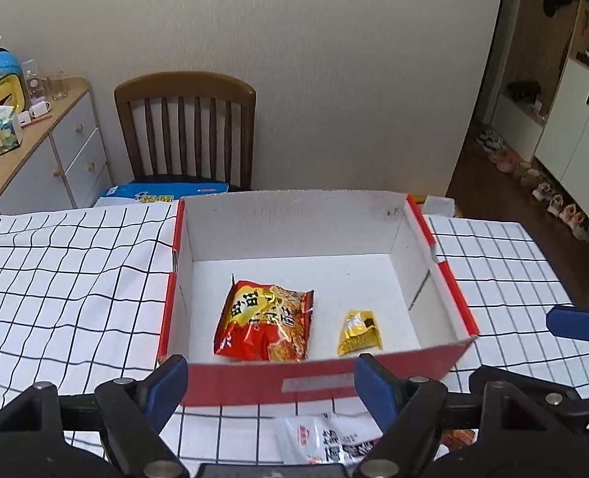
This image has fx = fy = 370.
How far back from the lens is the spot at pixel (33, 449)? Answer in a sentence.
The spot at pixel (33, 449) is at a depth of 2.0 inches.

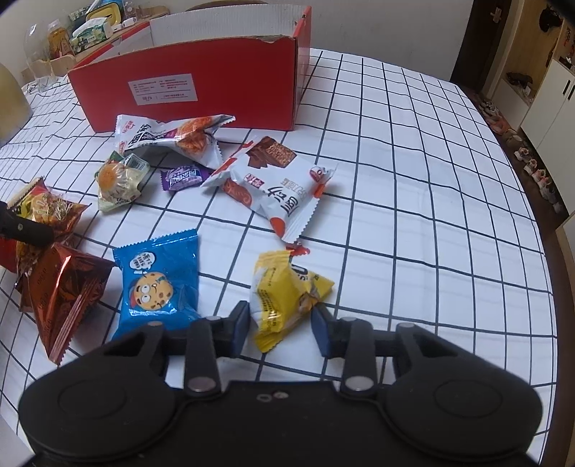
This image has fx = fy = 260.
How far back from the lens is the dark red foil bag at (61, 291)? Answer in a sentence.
The dark red foil bag at (61, 291) is at a depth of 4.9 inches.

